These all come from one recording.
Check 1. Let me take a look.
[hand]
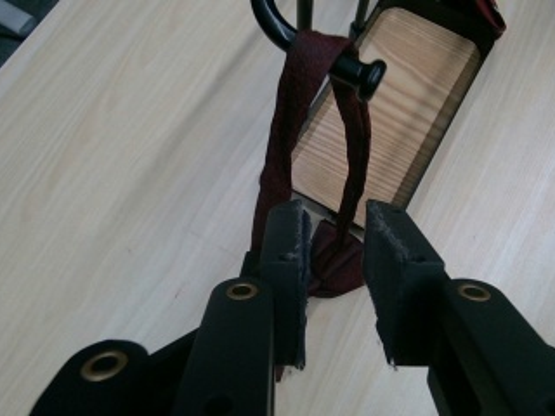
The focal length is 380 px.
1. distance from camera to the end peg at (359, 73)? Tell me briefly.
11.1cm, roughly.
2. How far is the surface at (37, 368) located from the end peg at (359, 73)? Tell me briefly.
I'd say 31.1cm.
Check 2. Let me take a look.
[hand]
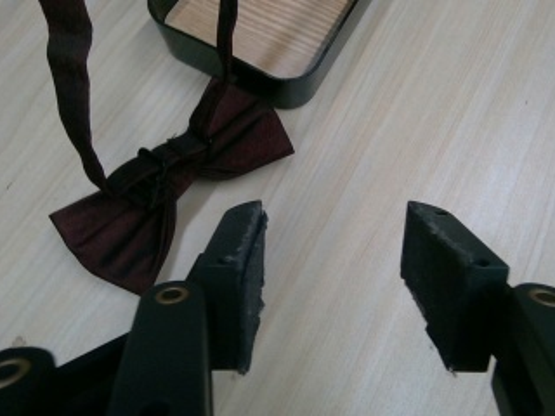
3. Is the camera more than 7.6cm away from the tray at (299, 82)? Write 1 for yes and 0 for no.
1
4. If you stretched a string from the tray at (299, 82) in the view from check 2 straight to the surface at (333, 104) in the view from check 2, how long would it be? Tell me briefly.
Approximately 3.5cm.
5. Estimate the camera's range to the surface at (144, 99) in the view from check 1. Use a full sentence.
The surface at (144, 99) in the view from check 1 sits about 33.5cm away.
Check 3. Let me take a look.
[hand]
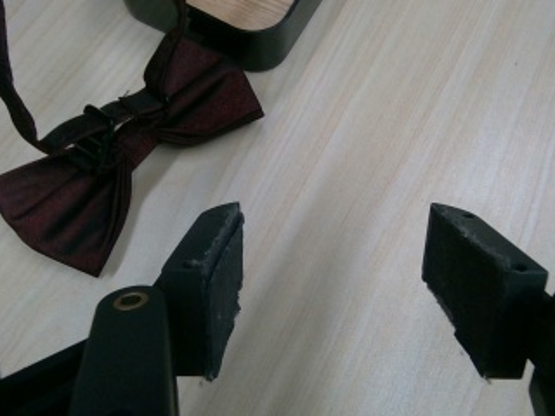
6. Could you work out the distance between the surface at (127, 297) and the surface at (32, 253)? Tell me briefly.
13.3cm or so.
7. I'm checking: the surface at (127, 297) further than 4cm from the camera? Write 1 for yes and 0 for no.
1
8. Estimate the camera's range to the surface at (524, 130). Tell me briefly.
The depth is 18.9cm.
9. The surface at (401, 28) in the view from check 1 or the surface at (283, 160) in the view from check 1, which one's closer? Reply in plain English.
The surface at (283, 160) in the view from check 1, I think.
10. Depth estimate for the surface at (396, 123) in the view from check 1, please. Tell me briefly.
Approximately 29.8cm.
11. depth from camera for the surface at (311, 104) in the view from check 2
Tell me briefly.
Roughly 21.7cm from the viewpoint.
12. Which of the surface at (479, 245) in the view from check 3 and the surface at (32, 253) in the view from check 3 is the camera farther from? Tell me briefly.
That's the surface at (32, 253) in the view from check 3.
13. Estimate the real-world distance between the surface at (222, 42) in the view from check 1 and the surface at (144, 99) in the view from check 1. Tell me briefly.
Best guess: 8.7cm.
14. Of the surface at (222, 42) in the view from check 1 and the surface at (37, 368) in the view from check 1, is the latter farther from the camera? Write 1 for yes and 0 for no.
0
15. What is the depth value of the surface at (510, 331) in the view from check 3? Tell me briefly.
It's 6.9cm away.
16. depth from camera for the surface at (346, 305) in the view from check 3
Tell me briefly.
About 16.7cm.
